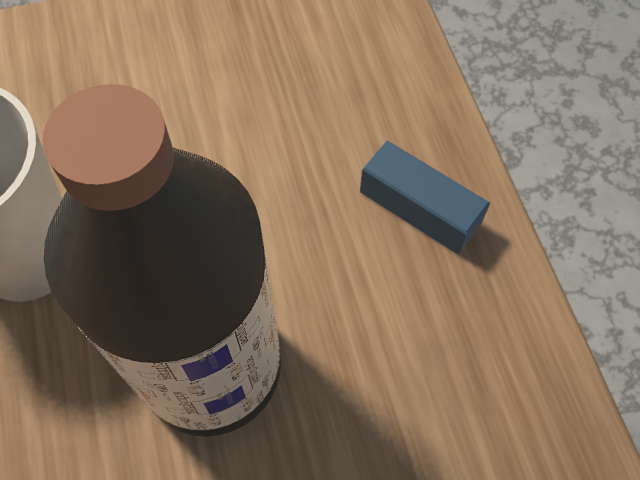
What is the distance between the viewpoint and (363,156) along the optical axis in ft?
1.346

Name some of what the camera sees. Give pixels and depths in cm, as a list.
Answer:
- bottle [160,263]: 20.2 cm

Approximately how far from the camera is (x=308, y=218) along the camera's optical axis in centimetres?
39.2

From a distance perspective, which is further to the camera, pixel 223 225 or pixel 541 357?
pixel 541 357

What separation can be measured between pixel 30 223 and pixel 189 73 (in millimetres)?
163

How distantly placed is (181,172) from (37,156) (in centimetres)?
12.6

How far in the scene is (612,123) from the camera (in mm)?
1567

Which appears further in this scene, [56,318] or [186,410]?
[56,318]

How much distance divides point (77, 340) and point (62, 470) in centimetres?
6.3

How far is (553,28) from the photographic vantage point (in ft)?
5.535

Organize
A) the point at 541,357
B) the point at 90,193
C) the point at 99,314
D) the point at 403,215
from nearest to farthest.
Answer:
the point at 90,193, the point at 99,314, the point at 541,357, the point at 403,215

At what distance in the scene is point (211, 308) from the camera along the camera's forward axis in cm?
21.8

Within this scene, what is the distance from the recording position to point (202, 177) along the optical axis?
21.3 centimetres

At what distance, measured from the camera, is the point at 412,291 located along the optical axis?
0.373 meters

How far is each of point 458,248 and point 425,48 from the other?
0.141 meters

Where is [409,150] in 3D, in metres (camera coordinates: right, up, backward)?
(0.051, 0.051, -0.412)

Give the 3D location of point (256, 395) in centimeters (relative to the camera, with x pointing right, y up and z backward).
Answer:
(-2.8, -6.8, -31.8)

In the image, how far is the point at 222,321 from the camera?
22.5 cm
